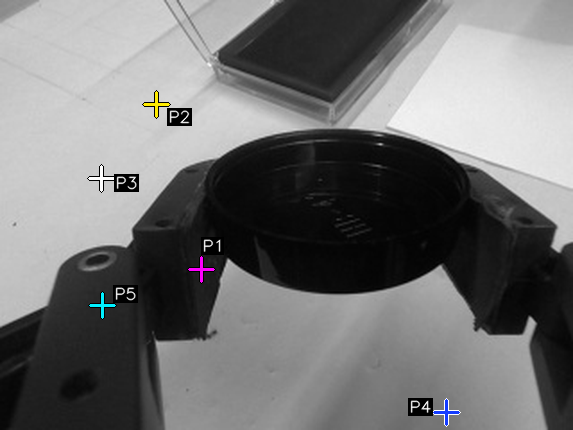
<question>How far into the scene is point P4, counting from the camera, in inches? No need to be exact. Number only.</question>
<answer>5</answer>
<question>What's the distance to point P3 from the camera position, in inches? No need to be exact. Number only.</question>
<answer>8</answer>
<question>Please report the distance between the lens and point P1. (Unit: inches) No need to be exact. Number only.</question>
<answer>3</answer>
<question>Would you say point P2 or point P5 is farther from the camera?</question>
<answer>point P2</answer>
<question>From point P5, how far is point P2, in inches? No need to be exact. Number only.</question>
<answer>8</answer>
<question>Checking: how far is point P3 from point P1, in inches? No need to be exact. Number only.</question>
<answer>6</answer>
